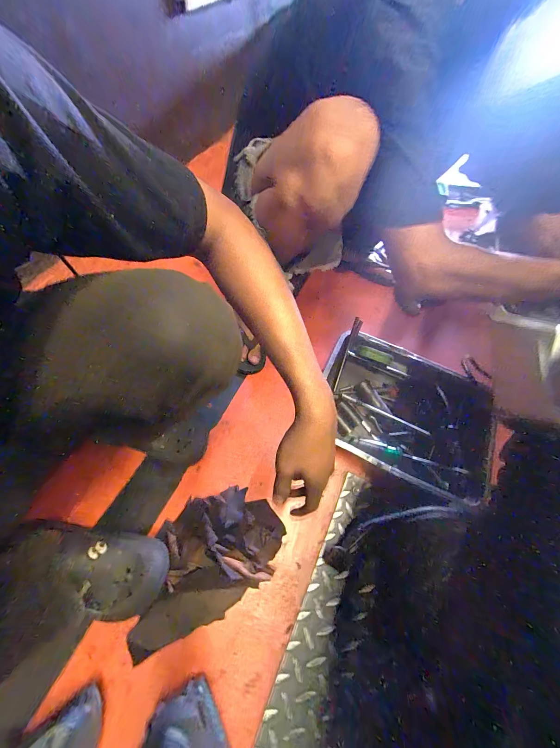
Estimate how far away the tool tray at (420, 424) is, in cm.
63.2
